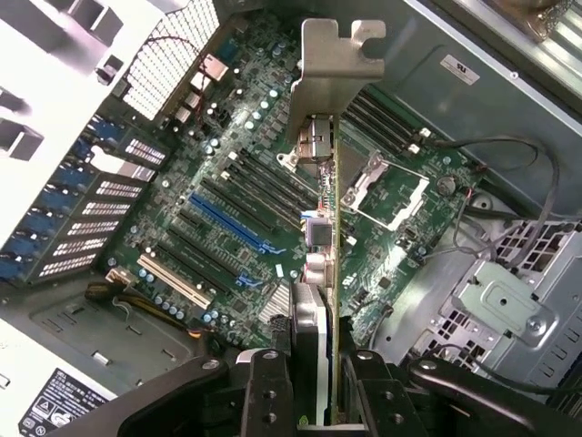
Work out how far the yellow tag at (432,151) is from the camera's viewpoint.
I can't tell, because I don't see any yellow tag.

At which pixel can you see the motherboard, and how far away, in centimeters?
(228,182), 37.7 centimeters

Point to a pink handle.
I can't see the pink handle here.

What's the length of the vector from the spot at pixel (320,403) to the spot at pixel (22,121)?
about 43.6 centimeters

Along the viewing direction, how far away is the spot at pixel (367,254)?
about 38.6 centimeters

